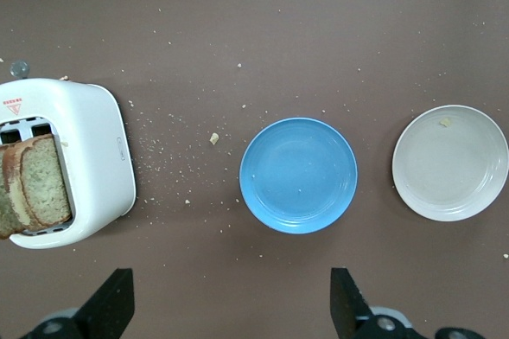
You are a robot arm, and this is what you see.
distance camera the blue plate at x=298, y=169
577mm, roughly.
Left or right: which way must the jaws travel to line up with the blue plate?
Should be right.
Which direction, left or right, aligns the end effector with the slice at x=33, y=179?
Left, I think.
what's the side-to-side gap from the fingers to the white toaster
Roughly 284mm to the left.
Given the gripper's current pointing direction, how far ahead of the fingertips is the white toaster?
Roughly 261mm ahead of the tips.
